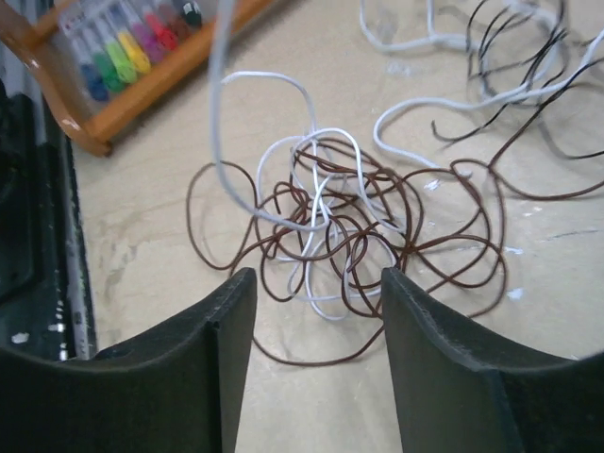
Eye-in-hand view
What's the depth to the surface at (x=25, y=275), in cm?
28.9 centimeters
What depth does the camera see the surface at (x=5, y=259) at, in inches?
11.9 inches
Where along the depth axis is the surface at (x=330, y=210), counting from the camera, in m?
0.239 meters
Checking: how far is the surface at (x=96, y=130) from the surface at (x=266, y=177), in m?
0.137 meters
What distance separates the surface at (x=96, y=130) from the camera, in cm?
30.4 centimeters
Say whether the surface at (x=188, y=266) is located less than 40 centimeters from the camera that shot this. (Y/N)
Y
